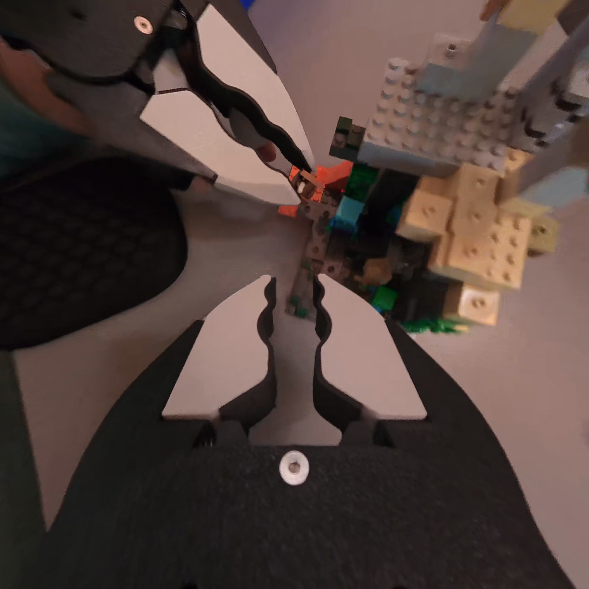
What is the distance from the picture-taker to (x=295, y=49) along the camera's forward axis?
23.7cm

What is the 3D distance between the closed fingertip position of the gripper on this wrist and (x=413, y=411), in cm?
9.4

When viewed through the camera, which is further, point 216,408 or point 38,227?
point 38,227

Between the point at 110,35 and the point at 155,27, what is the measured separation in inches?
0.75

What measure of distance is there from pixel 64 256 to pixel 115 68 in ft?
0.48

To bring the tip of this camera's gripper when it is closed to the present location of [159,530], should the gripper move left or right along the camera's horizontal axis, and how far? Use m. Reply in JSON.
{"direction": "left", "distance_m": 0.023}

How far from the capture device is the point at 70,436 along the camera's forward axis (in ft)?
0.62

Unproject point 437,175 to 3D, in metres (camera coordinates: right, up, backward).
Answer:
(0.069, 0.058, -0.120)

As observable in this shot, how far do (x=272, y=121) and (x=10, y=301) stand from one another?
22.9 cm

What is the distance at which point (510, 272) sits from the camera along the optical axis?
0.10m

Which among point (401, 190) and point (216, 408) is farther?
point (401, 190)

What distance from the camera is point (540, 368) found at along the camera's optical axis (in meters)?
0.19

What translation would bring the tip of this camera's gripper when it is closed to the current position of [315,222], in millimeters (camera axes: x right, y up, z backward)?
(17, 51, -60)

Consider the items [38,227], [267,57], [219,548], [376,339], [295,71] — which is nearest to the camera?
[219,548]

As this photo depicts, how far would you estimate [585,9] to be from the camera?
239 millimetres

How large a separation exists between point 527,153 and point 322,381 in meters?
0.14

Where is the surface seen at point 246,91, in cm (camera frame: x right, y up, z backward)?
(-2.6, 10.9, -13.3)

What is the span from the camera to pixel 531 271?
0.663 ft

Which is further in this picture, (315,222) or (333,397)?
(315,222)

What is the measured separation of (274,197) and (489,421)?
0.736 feet

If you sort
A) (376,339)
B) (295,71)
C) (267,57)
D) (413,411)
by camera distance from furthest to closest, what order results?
(295,71) > (267,57) > (376,339) > (413,411)

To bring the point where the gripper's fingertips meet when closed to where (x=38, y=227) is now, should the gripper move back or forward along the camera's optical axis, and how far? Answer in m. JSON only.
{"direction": "forward", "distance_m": 0.048}

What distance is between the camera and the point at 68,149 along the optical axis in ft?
0.73

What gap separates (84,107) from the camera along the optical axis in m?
0.11

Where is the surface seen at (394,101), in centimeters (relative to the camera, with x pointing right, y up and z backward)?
(4.7, 9.2, -11.7)

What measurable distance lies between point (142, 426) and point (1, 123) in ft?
0.73

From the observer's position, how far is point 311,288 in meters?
0.20
